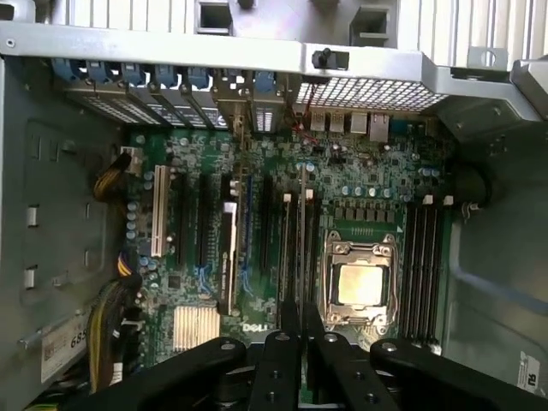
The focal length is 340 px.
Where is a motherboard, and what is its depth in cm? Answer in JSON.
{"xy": [318, 220], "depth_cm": 32.8}
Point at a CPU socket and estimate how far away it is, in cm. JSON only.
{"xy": [358, 273], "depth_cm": 32.9}
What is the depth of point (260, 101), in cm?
21.9
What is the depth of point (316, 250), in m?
0.330
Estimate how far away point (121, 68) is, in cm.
20.7
